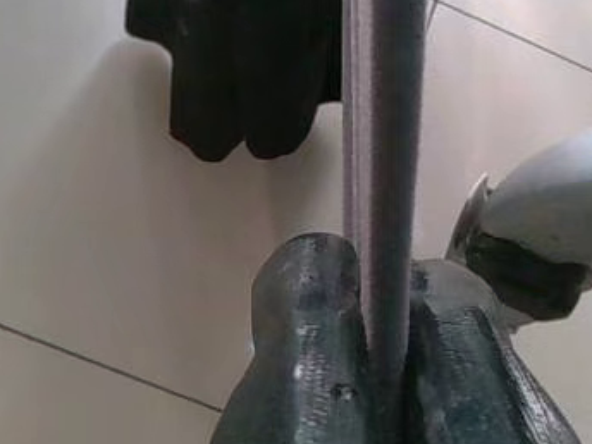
**Question:** How far back from the lens is the spot at pixel (467, 16)?
**Answer:** About 35.7 in from the camera.

**Question:** Which sits closer to the camera, the spot at pixel (33, 195) or the spot at pixel (484, 407), in this frame?
**Answer:** It's the spot at pixel (484, 407).

**Question:** Tell me the distance between the camera and the spot at pixel (217, 219).
**Answer:** It's roughly 32.7 in from the lens.

**Question:** How far does the camera sit from the spot at pixel (69, 370)?
**Answer:** I'd say 30.1 in.

**Question:** Guess how far the spot at pixel (508, 49) is from the lens.
**Answer:** Roughly 35.8 in from the viewpoint.

**Question:** the depth at the spot at pixel (141, 102)?
**Answer:** Estimated at 33.0 in.

